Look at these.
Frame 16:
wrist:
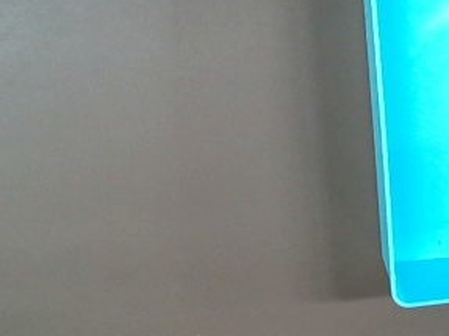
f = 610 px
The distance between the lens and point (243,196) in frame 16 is 61 cm.
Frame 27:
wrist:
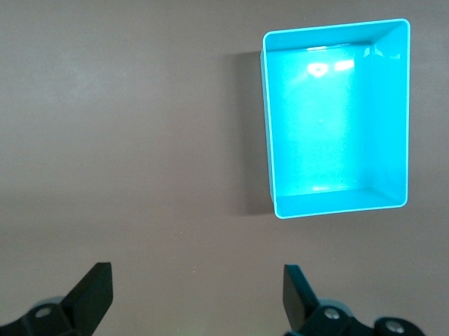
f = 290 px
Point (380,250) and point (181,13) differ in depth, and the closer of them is point (181,13).
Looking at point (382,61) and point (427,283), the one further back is point (427,283).
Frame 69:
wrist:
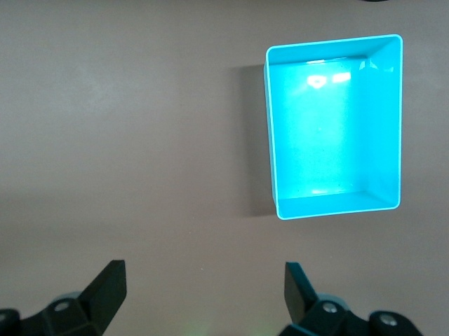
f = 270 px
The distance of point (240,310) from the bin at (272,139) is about 44 cm.
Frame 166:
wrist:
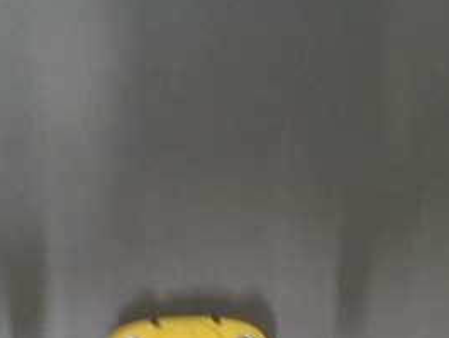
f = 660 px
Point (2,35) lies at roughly 18 cm from the camera.
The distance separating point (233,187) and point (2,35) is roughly 8 cm.
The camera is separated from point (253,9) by 19 cm.
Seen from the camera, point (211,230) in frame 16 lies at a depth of 62 cm.
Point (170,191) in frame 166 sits 19 cm from the camera.
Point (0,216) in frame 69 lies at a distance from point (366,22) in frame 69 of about 92 cm.
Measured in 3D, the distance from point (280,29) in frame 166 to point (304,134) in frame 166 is 3 cm.
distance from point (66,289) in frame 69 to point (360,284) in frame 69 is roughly 73 cm
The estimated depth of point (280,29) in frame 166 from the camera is 19 cm.
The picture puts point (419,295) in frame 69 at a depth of 67 cm.
